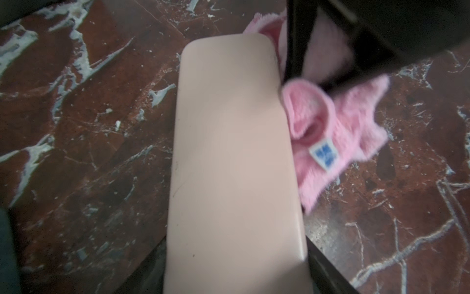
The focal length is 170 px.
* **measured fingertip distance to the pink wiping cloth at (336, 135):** 8.3 centimetres
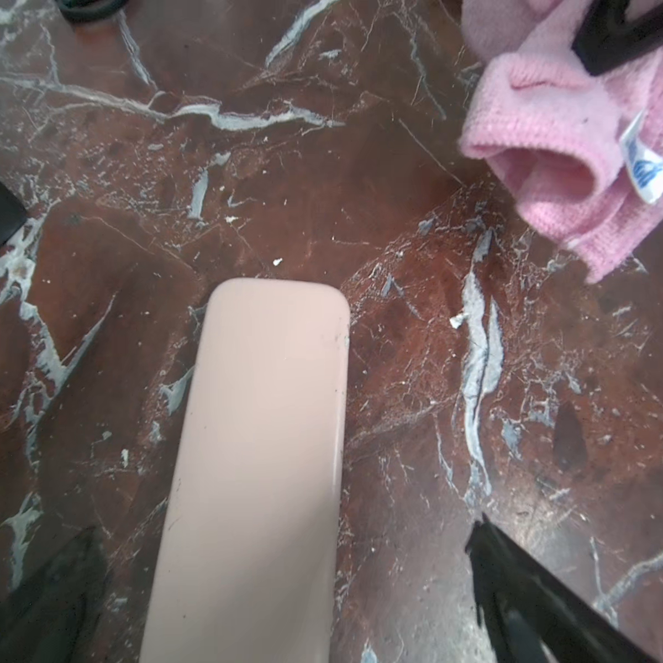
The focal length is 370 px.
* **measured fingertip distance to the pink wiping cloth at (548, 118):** 13.9 centimetres
